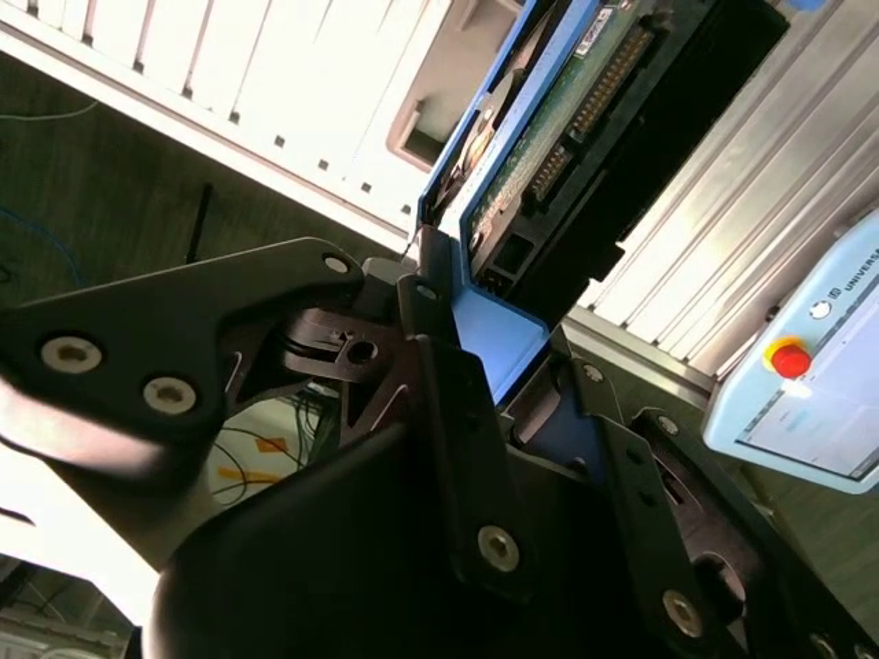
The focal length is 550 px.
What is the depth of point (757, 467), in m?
1.716
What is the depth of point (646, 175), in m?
0.112
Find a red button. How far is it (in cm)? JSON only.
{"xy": [791, 363], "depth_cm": 47.2}
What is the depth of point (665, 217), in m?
0.471
